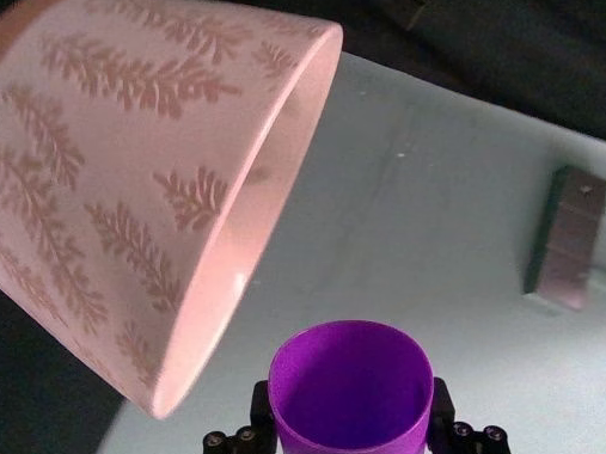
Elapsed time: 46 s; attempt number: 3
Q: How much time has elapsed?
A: 46 seconds have elapsed.
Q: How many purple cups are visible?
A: There is one purple cup.
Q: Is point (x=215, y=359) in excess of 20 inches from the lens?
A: Yes
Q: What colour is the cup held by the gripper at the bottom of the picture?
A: Purple
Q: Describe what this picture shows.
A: A gripper holds a purple cup over a grey surface, with a tilted pink container with a leaf pattern on the left and a small dark block on the right.
